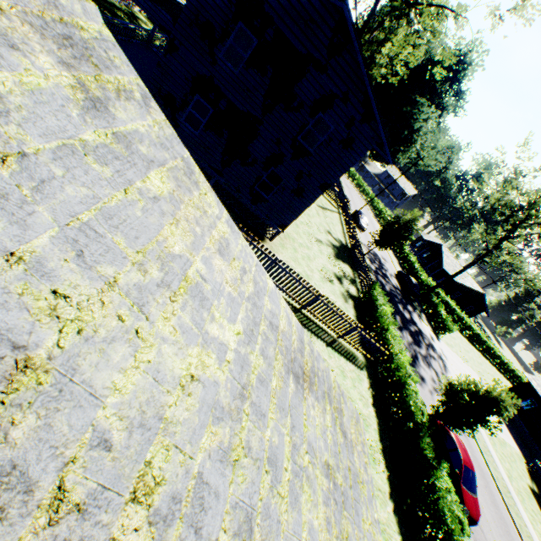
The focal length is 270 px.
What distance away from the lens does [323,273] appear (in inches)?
810

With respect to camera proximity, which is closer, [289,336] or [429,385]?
[289,336]

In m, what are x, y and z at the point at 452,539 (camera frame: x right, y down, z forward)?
(6.63, 9.81, 9.85)

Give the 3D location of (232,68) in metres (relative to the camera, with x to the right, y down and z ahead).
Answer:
(-1.78, -9.33, 12.52)

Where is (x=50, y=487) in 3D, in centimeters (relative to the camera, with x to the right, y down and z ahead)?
(-81, 79, 99)

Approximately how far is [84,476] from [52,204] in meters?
1.24

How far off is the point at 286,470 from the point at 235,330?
1304mm

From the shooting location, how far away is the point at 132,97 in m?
2.27

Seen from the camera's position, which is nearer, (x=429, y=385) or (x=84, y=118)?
(x=84, y=118)

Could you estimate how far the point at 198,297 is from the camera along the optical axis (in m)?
2.12

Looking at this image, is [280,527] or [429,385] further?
[429,385]

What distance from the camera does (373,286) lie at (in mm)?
22109

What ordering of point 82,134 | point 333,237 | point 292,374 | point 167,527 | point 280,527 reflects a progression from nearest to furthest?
1. point 167,527
2. point 82,134
3. point 280,527
4. point 292,374
5. point 333,237

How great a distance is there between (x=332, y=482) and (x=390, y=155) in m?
14.0

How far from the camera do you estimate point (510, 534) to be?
645 inches

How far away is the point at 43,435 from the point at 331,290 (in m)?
19.5

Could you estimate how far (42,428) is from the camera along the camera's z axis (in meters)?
1.03

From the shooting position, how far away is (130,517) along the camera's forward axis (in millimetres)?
1187

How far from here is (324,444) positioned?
328 cm

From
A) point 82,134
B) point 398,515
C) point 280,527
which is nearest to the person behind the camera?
point 82,134

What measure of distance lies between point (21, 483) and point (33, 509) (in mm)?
98

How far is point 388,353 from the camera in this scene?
16344mm

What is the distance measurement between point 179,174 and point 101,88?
792 mm
